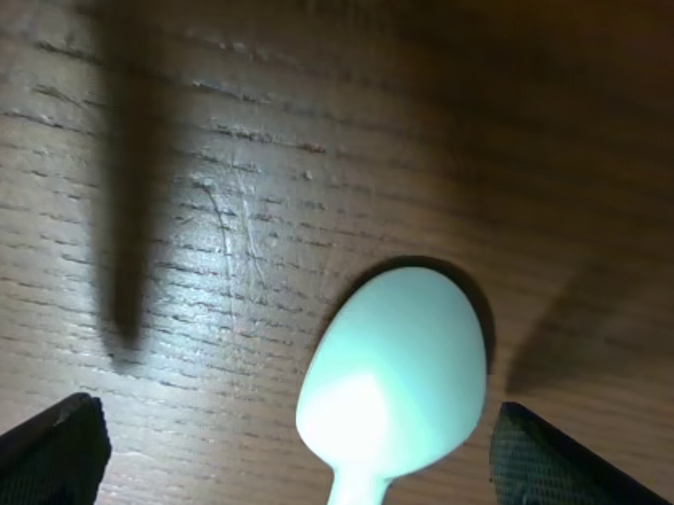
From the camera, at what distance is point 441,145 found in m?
0.075

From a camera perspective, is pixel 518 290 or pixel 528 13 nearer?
pixel 528 13

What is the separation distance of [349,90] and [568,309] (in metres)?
0.056

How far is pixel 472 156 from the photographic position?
7.6 centimetres

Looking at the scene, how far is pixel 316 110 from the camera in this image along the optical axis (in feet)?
0.232

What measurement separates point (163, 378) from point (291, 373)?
1.02 inches

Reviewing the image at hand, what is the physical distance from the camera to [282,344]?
3.85 inches

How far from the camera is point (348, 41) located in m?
0.066

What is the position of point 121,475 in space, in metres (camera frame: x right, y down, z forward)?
(-0.053, 0.055, 0.123)

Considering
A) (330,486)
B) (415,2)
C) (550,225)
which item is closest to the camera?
(415,2)

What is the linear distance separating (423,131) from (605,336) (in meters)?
0.056

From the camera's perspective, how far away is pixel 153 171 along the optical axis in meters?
0.075

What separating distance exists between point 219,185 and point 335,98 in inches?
0.85

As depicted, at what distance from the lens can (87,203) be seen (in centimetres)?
7.7

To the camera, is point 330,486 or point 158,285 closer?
point 158,285

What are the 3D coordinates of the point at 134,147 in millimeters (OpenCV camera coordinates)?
(-29, -15, 73)

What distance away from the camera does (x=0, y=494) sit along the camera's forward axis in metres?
0.061

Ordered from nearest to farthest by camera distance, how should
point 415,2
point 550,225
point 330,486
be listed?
point 415,2, point 550,225, point 330,486

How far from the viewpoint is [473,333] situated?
9.2 centimetres

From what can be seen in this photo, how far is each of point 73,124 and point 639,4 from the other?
7.4 cm

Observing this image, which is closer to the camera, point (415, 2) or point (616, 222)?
point (415, 2)

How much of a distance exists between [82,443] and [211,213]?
0.145 ft

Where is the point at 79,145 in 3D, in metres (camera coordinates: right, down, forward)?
(-0.037, -0.015, 0.072)
